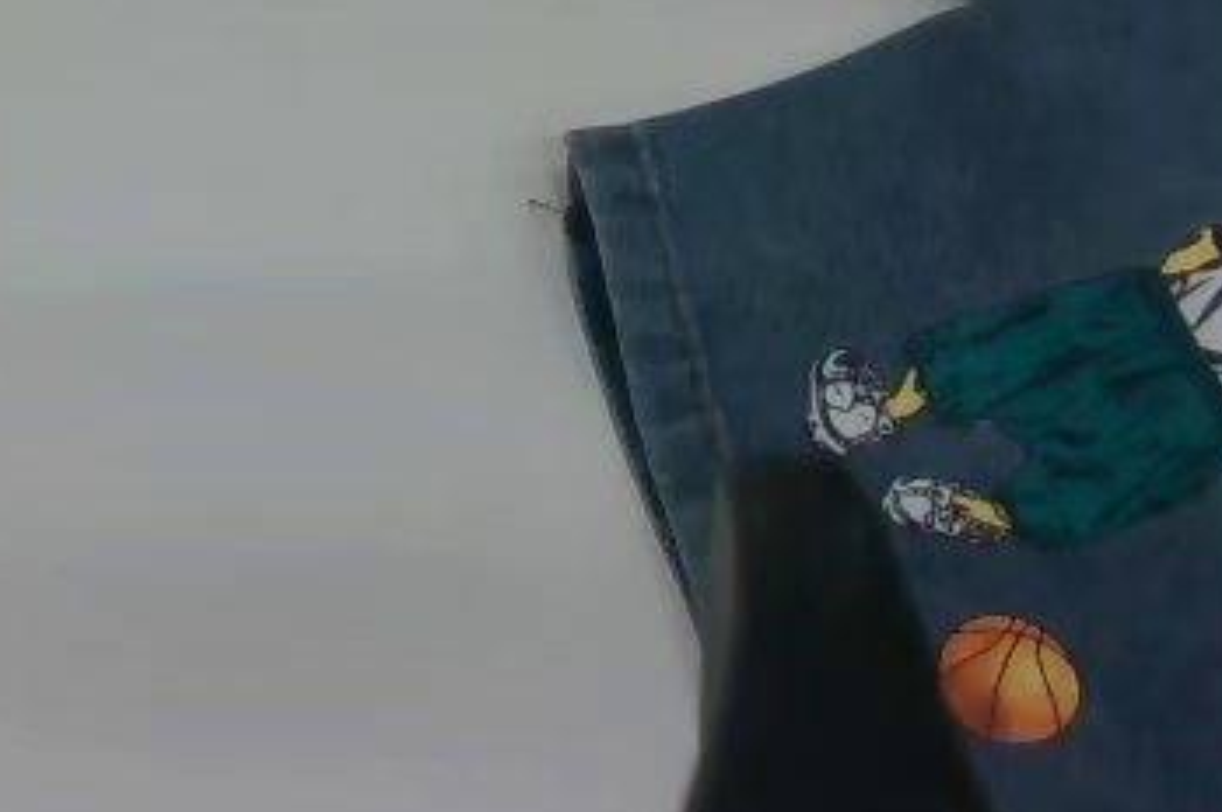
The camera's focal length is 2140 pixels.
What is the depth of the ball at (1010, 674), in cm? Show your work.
Actual size ≈ 2.6 cm
Edges: (1010, 617), (1010, 743)
Apparent size = 743 - 617 = 126 px
Depth = focal length × actual size / apparent size = 2140 × 2.6 / 126 = 44.2 cm
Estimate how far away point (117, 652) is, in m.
0.46
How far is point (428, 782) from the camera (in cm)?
43.9
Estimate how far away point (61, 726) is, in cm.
44.6
